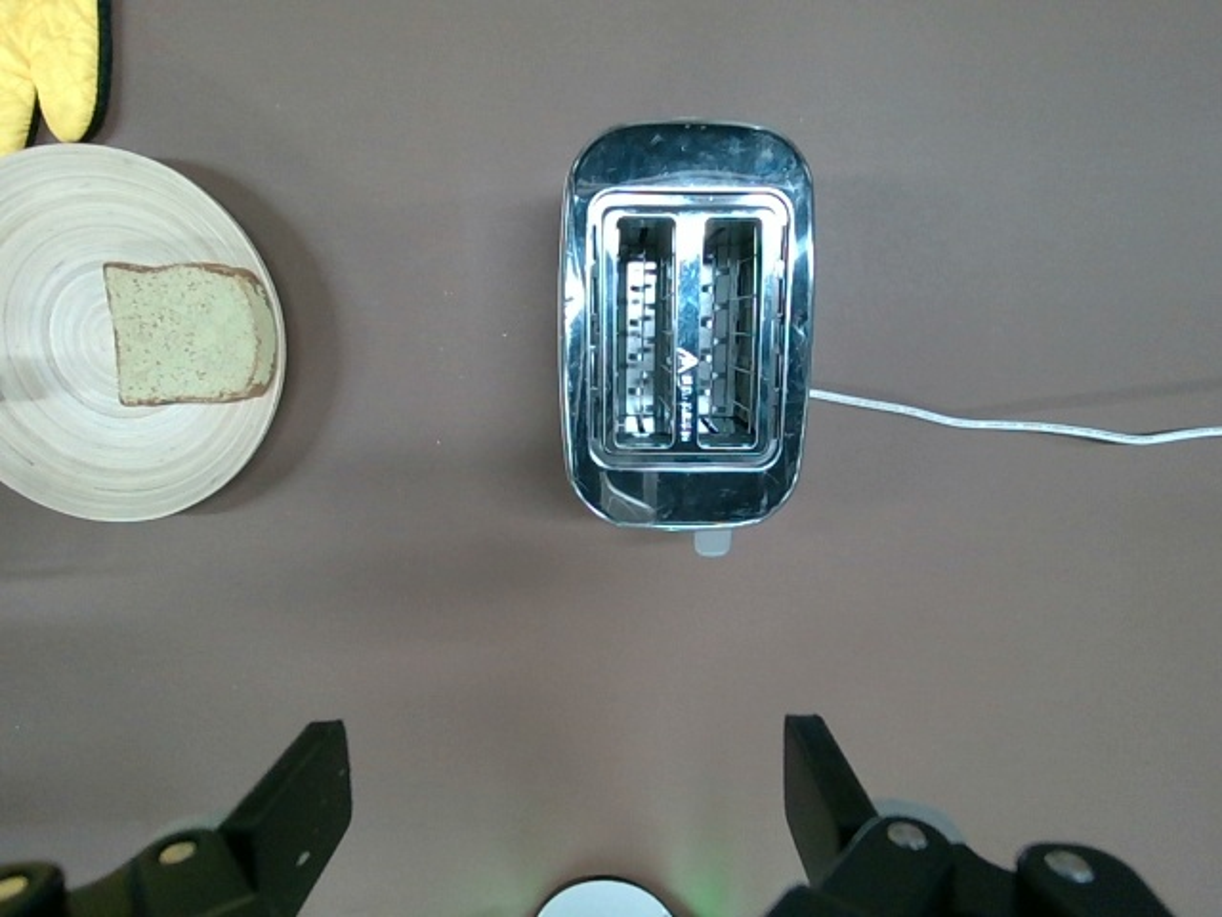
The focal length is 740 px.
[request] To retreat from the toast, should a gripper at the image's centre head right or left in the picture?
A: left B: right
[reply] B
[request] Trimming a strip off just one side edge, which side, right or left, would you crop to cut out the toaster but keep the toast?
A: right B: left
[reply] A
